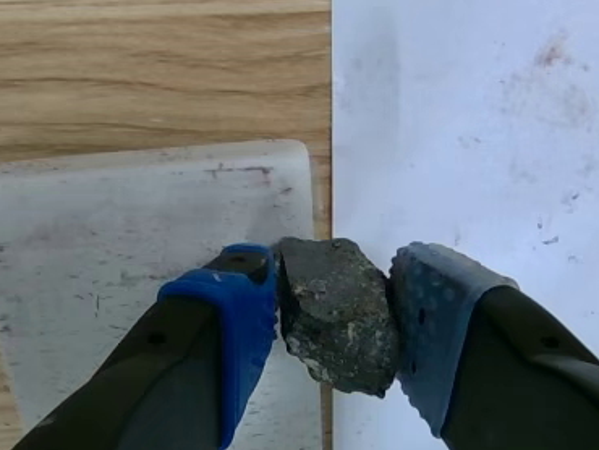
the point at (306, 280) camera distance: 12.4 centimetres.
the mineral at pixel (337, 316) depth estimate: 12.0 centimetres.
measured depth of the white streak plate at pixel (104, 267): 11.3 centimetres.
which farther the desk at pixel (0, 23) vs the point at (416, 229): The point at (416, 229).
